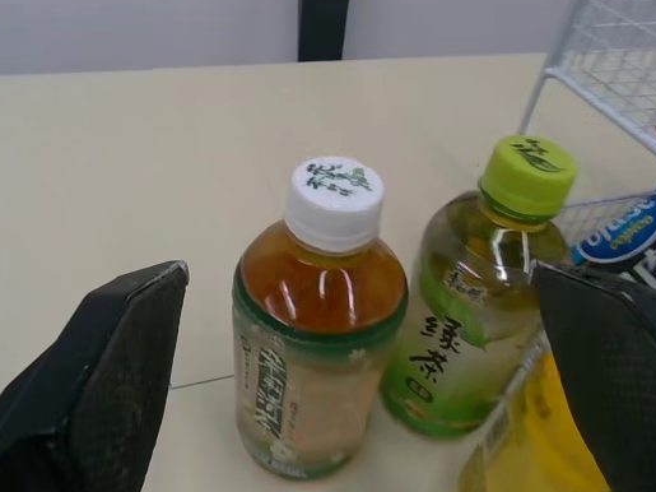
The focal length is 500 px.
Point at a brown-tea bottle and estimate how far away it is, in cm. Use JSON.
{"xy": [319, 318], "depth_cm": 16.4}
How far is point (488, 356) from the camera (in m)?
0.207
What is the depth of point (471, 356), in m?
0.209
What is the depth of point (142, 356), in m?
0.076
